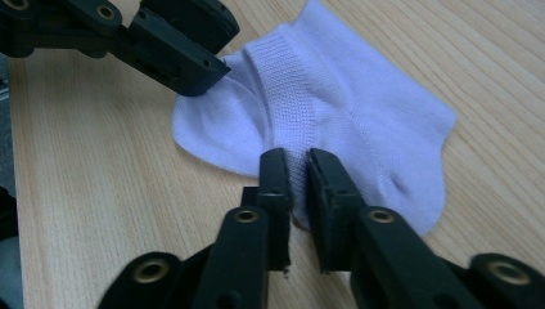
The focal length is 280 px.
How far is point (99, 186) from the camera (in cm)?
12.0
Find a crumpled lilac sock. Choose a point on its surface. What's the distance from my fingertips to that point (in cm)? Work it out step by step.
Where the fingertips would meet: pixel (294, 170), depth ~ 11.2 cm
Crumpled lilac sock: pixel (334, 122), depth ~ 10.0 cm
Forward = object depth - fingertip depth = 10.0 - 11.2 = -1.2 cm
Right of the fingertips ~ 1.4 cm
Down from the fingertips ~ -1.8 cm
Distance = sqrt(forward**2 + right**2 + down**2) = sqrt((-1.2)**2 + 1.4**2 + (-1.8)**2) = 2.6 cm
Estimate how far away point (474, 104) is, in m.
0.13
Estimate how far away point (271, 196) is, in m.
0.07
